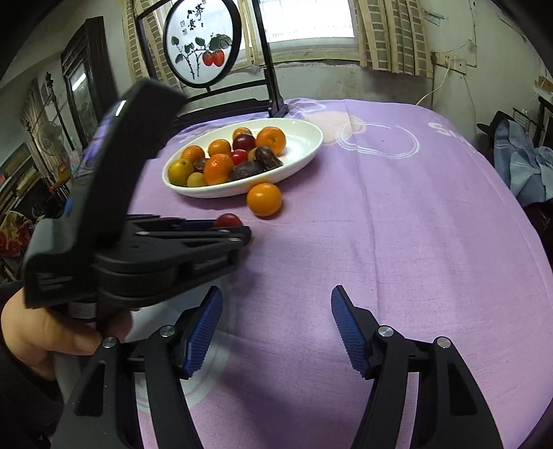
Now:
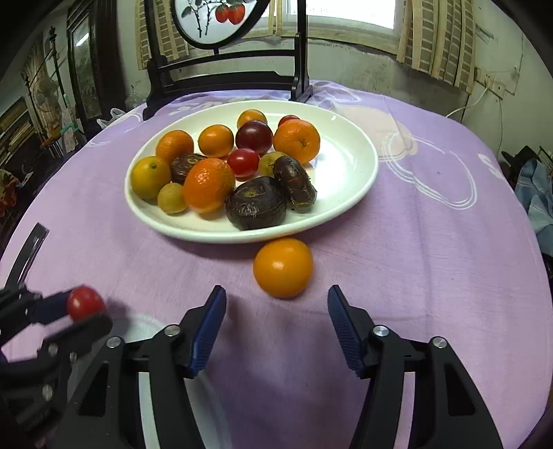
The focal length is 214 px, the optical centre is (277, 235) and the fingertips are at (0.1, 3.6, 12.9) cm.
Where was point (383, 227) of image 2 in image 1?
[332, 177]
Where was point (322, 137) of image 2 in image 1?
[287, 136]
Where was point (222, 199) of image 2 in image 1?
[227, 175]
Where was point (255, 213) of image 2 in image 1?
[246, 176]
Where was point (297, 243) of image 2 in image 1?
[271, 184]
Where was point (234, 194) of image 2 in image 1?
[234, 171]
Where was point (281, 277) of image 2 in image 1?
[262, 202]
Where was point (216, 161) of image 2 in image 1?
[221, 154]
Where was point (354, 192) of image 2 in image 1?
[303, 156]
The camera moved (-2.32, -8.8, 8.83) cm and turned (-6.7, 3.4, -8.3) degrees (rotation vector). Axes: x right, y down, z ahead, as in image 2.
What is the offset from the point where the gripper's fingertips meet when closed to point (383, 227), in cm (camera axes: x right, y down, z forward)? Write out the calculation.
Match in image 1: (332, 177)
Lens distortion: small
Without the rotation = (332, 177) rotated by (6.7, -3.4, 8.3) degrees = (330, 158)
Shift in y = 158 - 227 = -69 px
Pixels from centre = 158 - 235 = -77 px
Depth = (focal length * move down - pixels from centre * move ahead) / shift = (214 * (-8.8) - (-77) * 8.83) / (-69) = (-1883.2 - (-679.91)) / (-69) = -1203.29 / (-69) = 17.4 cm
Right of the camera ≈ 9.4 cm
Down from the camera ≈ -0.7 cm
From the fingertips = (right, down, depth) - fingertips = (9.4, -0.7, 17.4) - (0.1, 3.6, 12.9) = (9.3, -4.3, 4.5) cm
Would the fingertips close on that exact spot? no
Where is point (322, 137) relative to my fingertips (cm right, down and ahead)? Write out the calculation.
Match in image 1: (287, 136)
Lens distortion: too large to triangulate
Estimated depth ≈ 23.8 cm
Right of the camera ≈ 5.5 cm
Down from the camera ≈ -12.0 cm
From the fingertips = (right, down, depth) - fingertips = (5.5, -12.0, 23.8) - (0.1, 3.6, 12.9) = (5.4, -15.6, 10.9) cm
Would the fingertips close on that exact spot? no
